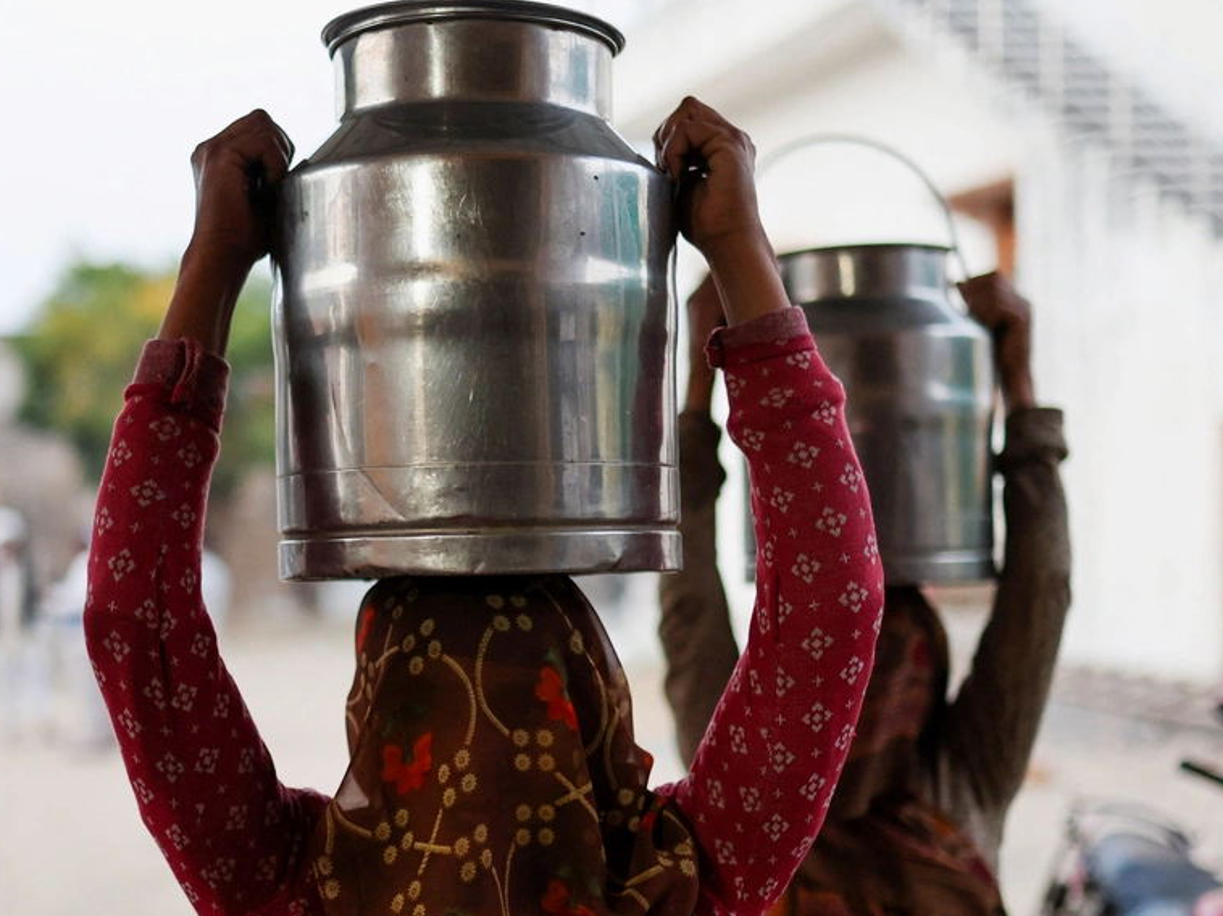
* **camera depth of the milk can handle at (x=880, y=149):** 2.3 m
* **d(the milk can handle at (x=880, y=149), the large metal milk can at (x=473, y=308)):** 0.9 m
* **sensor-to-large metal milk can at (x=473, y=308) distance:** 1.6 m
